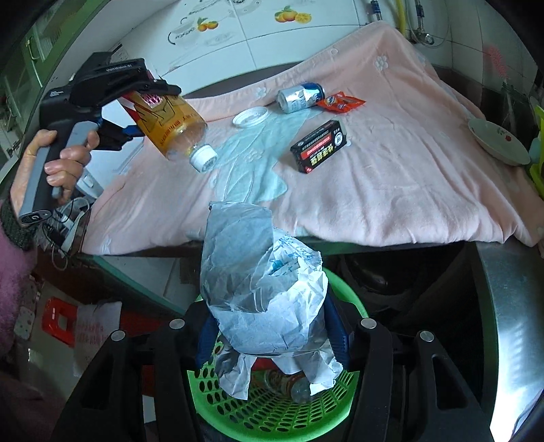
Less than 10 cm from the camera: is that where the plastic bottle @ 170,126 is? no
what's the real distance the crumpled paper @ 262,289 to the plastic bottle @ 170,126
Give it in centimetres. 20.5 cm
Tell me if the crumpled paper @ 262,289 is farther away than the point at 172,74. no
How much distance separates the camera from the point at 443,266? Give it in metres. 0.306 m
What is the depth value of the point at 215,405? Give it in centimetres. 21.3 cm
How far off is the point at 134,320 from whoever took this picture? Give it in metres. 0.533 m
